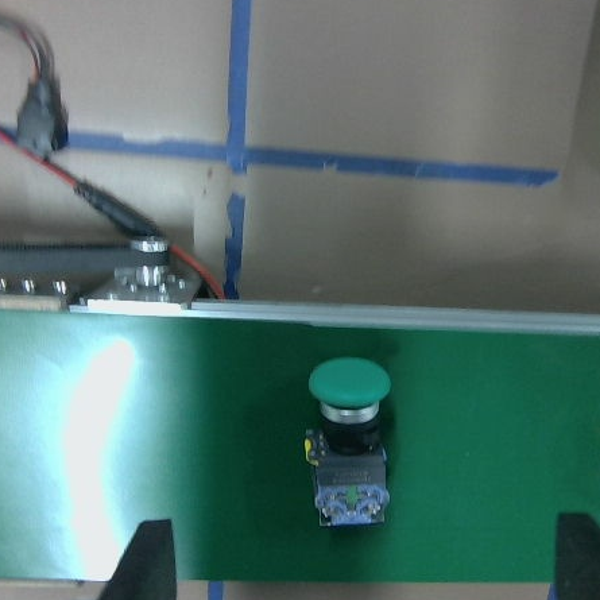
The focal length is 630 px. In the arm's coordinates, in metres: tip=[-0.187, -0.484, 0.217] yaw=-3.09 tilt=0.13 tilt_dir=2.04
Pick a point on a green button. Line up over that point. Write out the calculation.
Green button: pixel (348, 383)
Where the gripper would land: (321, 353)
Gap right in the image ≈ 0.012 m
Gap up in the image ≈ -0.014 m
Image right, in the arm's axes = (cos(yaw), sin(yaw)) = (cos(-3.09), sin(-3.09)) = (-0.999, -0.052)
Image up, in the arm's axes = (-sin(yaw), cos(yaw)) = (0.052, -0.999)
Move = gap right · image right + gap up · image up = 0.012 · (-0.999, -0.052) + (-0.014) · (0.052, -0.999) = (-0.013, 0.013) m
New position = tip + move = (-0.187, -0.484) + (-0.013, 0.013) = (-0.200, -0.471) m
Length of the move = √((-0.013)² + 0.013²) = 0.018 m
Already lined up (within 0.02 m)? 0.018 < 0.02, so yes
